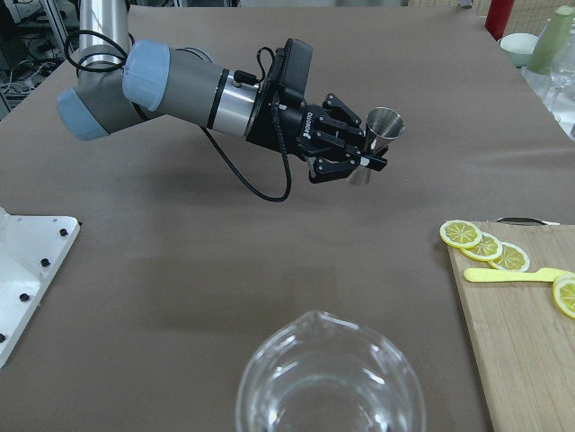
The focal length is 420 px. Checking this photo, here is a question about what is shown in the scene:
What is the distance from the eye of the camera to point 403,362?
489 mm

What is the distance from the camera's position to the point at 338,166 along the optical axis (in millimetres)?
552

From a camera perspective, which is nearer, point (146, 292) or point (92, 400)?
point (92, 400)

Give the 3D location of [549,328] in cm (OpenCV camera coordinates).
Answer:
(31.7, 13.9, 50.4)

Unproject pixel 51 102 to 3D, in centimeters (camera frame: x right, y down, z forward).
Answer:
(-55.6, -26.4, 97.3)

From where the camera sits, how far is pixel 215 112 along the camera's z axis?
19.85 inches

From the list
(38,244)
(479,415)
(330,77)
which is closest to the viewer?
(479,415)

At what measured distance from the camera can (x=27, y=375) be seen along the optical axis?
49.2 centimetres

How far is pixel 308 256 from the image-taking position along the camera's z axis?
2.024 ft

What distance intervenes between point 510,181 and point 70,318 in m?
0.730

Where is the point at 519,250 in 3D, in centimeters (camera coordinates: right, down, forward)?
(32.7, 5.1, 58.8)

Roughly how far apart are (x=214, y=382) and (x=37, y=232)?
1.251 feet

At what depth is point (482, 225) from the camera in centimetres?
63.2

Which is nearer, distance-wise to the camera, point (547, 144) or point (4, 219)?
point (4, 219)

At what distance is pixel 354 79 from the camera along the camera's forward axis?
3.356 feet

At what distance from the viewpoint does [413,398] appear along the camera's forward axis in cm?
46.1

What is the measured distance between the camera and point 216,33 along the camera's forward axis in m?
1.260

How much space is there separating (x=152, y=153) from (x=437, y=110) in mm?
610

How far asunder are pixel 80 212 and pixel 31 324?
8.34 inches

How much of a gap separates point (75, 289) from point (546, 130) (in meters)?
0.906

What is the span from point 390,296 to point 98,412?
0.380 meters

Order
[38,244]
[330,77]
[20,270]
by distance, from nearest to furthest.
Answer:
[20,270]
[38,244]
[330,77]

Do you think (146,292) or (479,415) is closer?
(479,415)
